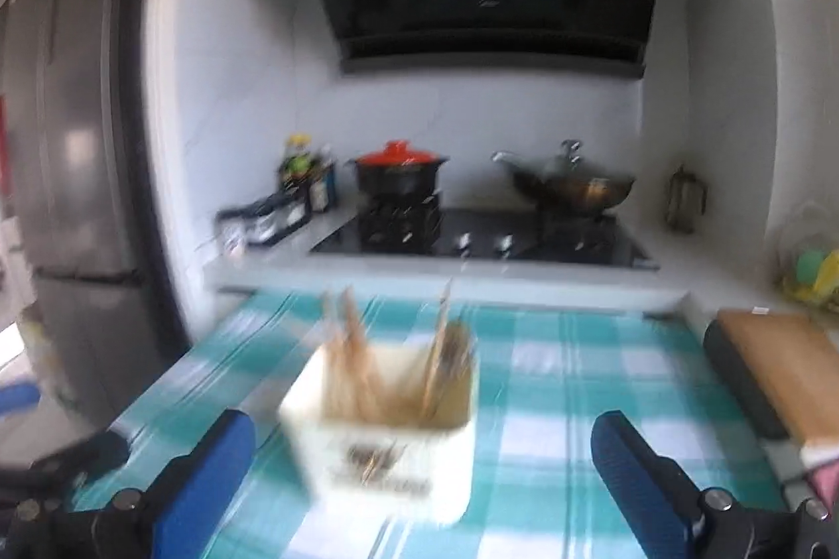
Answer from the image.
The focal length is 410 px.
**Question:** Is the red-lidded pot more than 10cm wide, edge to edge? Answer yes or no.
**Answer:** Yes

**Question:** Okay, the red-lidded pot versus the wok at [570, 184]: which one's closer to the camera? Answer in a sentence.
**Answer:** The nearer one is the wok.

